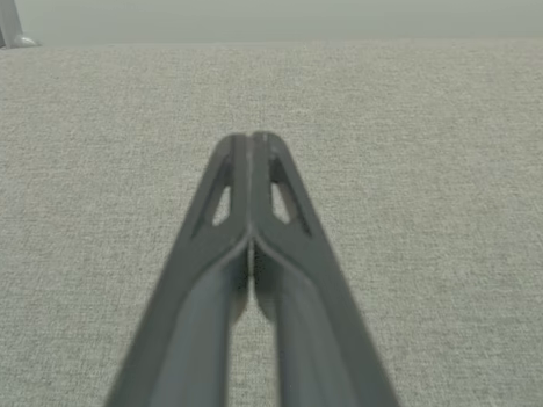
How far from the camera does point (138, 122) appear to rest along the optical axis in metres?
0.360

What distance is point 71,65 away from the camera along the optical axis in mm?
435

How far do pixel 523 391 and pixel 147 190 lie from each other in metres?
0.199

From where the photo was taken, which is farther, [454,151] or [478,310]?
[454,151]

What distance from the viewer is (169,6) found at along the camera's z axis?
67.9cm

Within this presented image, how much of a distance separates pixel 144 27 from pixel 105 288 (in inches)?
20.31

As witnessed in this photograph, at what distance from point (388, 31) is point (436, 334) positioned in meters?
0.513

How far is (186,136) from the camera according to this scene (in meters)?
0.347

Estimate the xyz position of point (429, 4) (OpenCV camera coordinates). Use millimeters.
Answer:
(190, -238, 659)

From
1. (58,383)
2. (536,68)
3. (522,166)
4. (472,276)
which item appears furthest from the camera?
(536,68)

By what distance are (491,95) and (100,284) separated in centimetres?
27.8

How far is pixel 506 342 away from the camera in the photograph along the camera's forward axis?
25.1 cm

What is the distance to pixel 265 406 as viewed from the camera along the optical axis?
23.0 cm

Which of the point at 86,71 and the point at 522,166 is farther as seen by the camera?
the point at 86,71

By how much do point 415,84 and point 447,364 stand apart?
214mm

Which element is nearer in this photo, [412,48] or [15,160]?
[15,160]

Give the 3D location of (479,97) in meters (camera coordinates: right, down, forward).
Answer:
(0.139, -0.071, 0.380)

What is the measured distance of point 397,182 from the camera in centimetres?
31.6

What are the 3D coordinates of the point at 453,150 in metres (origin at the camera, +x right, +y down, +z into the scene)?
(0.105, -0.032, 0.336)

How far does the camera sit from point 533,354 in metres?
0.248

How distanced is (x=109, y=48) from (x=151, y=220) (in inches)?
9.22

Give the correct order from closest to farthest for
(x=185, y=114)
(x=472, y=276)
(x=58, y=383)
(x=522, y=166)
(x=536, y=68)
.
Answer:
(x=58, y=383) < (x=472, y=276) < (x=522, y=166) < (x=185, y=114) < (x=536, y=68)

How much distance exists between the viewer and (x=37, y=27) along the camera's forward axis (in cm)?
71.4
